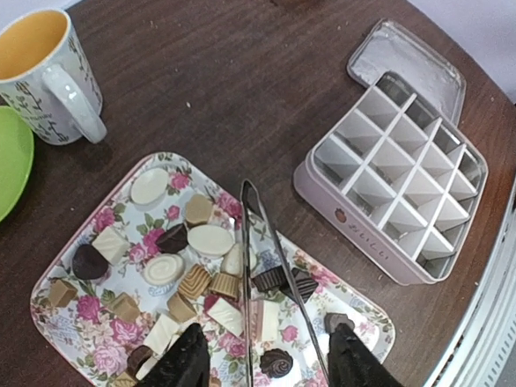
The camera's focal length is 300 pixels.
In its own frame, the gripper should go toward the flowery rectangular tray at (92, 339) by 15.7 cm left and 12.7 cm down.
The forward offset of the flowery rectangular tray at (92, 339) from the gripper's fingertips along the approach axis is 7.0 cm.
